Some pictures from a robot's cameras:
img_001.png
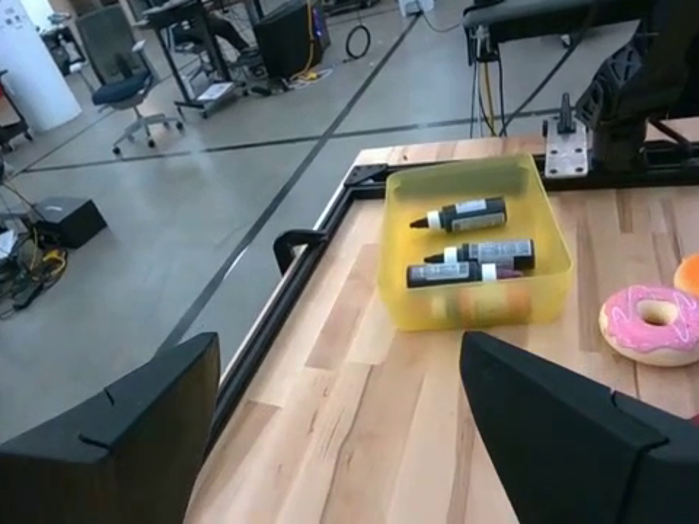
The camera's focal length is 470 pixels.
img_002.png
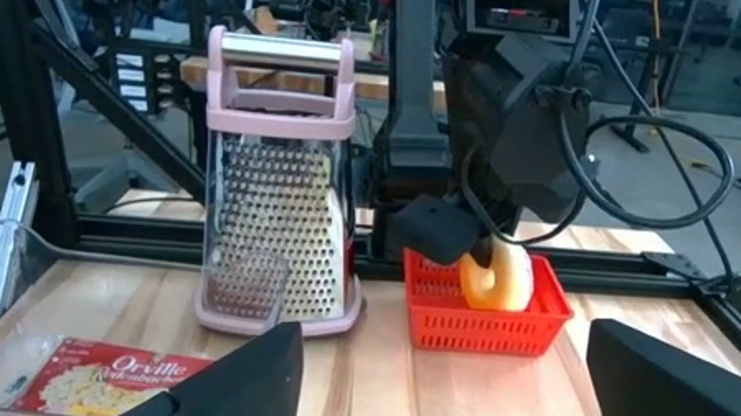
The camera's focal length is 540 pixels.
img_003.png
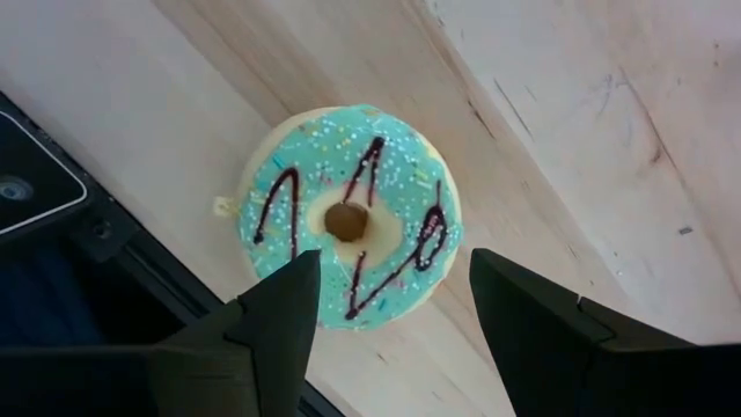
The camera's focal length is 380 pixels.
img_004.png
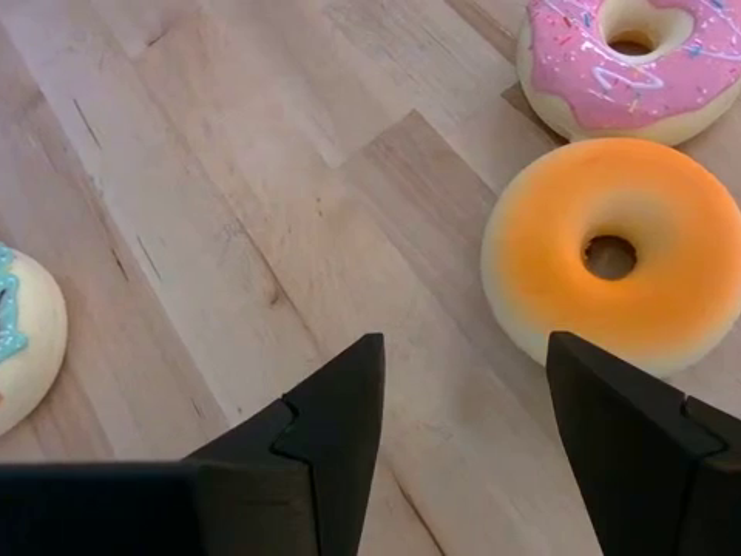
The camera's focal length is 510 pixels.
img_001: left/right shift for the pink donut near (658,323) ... right by 30.8 centimetres
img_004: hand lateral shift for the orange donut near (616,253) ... right by 5.4 centimetres
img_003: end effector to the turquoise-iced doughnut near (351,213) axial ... 2.8 centimetres
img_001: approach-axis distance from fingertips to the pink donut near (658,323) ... 27.7 centimetres
